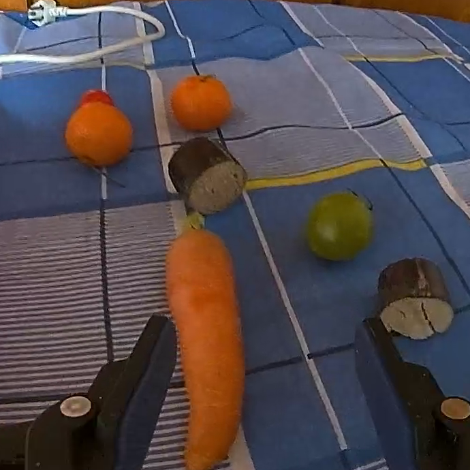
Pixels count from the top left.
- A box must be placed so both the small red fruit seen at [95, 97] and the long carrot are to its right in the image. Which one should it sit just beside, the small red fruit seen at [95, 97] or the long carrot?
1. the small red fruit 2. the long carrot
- 1. the small red fruit
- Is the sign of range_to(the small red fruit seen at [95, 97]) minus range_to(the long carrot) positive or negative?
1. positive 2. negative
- 1. positive
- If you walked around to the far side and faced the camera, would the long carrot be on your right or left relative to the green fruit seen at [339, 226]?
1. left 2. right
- 2. right
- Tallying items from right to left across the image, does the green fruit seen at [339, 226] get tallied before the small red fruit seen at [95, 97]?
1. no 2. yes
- 2. yes
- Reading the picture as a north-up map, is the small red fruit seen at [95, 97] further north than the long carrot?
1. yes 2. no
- 1. yes
